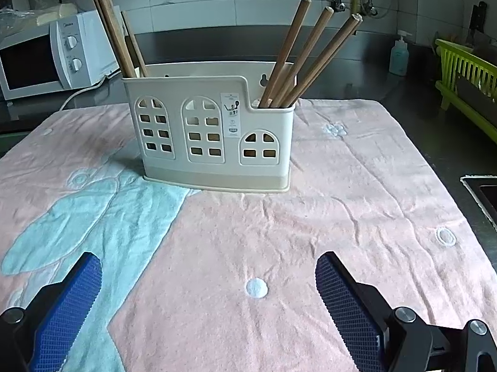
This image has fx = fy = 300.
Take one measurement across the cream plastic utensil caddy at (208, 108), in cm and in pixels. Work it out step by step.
True span ≈ 15.7 cm
Edges: (208, 62), (208, 189)
Apparent span = 189 − 62 = 127 px
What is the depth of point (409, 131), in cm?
48.4
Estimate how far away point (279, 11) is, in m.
0.960
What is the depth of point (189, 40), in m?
1.058
